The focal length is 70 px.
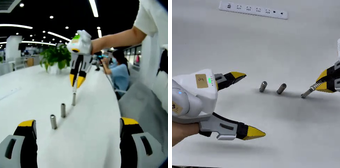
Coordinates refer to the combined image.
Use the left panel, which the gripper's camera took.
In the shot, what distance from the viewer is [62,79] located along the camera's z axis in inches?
23.01

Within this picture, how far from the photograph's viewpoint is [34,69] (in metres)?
0.786

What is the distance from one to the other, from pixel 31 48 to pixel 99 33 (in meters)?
4.928

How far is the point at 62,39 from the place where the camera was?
517.9 cm

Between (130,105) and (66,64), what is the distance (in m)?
0.675

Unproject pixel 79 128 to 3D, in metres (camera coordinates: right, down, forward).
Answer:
(-0.012, 0.141, 0.205)

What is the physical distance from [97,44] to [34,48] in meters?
6.069

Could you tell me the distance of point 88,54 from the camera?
23.9 centimetres

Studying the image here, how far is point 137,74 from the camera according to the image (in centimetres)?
110.3

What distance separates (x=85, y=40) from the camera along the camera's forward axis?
19.8 cm

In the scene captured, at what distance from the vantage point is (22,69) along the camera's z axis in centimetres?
75.4

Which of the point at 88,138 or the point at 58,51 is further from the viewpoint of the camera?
the point at 58,51

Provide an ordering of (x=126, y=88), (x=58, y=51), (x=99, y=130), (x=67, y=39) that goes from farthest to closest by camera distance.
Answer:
(x=67, y=39) → (x=126, y=88) → (x=58, y=51) → (x=99, y=130)

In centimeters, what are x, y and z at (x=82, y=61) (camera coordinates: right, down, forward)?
(-0.4, -9.3, 29.7)

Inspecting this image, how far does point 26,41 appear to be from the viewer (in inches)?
136.82

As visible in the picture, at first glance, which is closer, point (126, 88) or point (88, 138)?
point (88, 138)

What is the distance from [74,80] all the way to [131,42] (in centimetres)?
31.5
